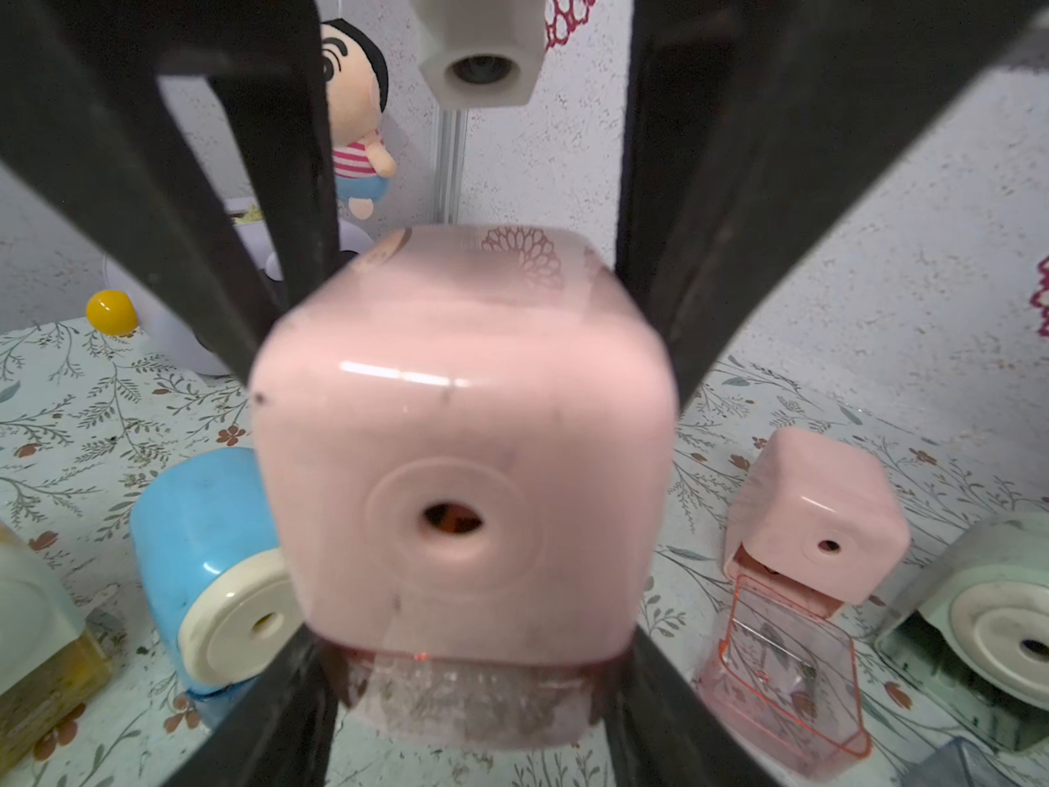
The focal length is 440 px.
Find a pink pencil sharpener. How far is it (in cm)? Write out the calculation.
Position in the image: (817, 536)
Endpoints: (789, 598), (852, 446)
Apparent size = √((852 - 789)² + (598 - 446)²) = 165 px
Physical size ≈ 8.5 cm
Distance from the camera = focal length × physical size / apparent size = 440 × 8.5 / 165 = 22.7 cm
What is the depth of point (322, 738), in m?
0.087
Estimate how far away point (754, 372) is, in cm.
46.7
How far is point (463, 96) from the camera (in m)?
0.135
